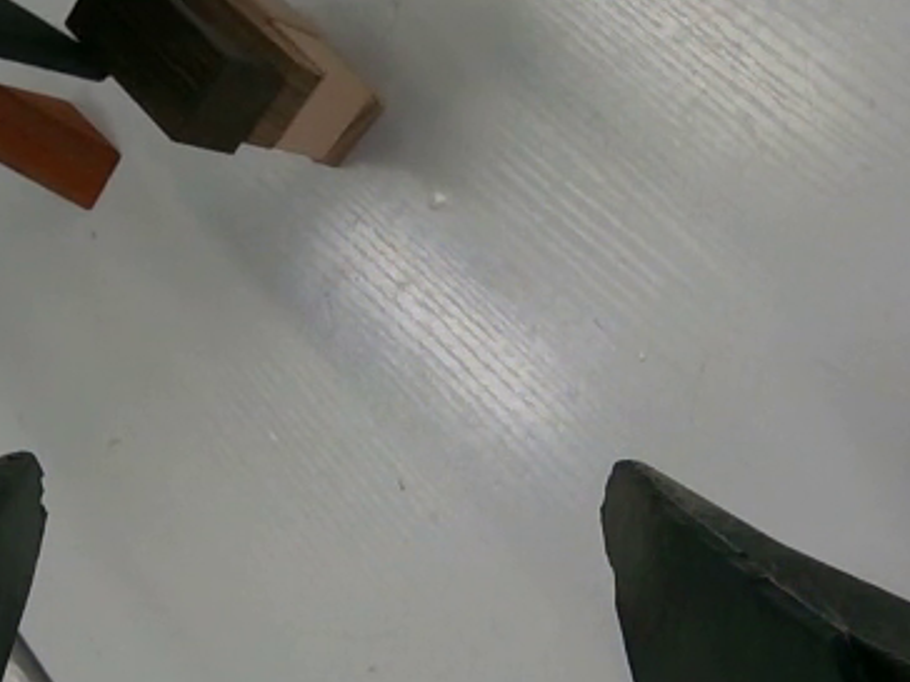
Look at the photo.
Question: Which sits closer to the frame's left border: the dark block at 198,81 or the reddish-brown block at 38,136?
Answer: The reddish-brown block.

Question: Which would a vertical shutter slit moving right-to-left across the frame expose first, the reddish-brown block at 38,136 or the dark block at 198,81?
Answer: The dark block.

